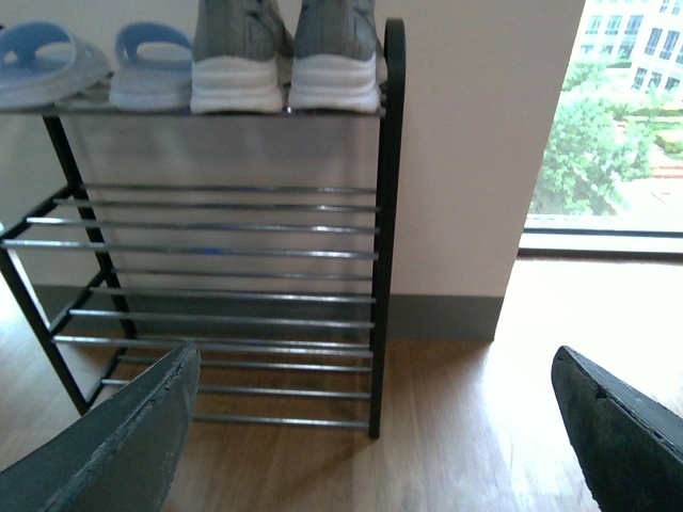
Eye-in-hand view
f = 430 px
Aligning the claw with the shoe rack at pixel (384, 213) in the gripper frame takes 3.9 centimeters right and 12.5 centimeters down.
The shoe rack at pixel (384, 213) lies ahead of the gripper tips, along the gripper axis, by 36.8 centimeters.
